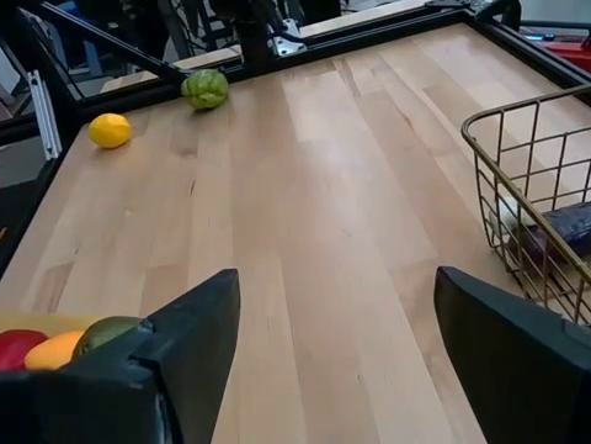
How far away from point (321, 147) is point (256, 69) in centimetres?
28.4

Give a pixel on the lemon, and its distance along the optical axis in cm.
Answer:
(108, 128), 61.0 cm

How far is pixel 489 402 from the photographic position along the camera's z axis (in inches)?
3.19

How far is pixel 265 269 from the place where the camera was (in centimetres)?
38.5

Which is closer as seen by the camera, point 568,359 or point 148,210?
point 568,359

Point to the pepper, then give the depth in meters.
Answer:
[206,86], 0.623 meters

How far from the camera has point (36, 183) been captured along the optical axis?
23.81 inches

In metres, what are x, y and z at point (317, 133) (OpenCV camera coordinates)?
(0.029, -0.118, 0.538)

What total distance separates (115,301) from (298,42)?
21.82 inches

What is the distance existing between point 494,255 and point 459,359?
28.2cm

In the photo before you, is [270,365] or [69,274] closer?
[270,365]

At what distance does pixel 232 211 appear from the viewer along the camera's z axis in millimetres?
458

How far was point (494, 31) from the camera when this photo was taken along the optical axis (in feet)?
2.032

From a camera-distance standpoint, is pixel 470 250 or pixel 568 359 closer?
pixel 568 359

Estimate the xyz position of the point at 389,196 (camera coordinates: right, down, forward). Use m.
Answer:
(0.099, -0.026, 0.420)

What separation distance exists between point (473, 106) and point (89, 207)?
0.515 m

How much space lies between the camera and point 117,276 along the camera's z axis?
0.420 meters

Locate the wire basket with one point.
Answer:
[566, 185]

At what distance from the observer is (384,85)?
594mm

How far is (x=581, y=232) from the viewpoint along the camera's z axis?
303mm
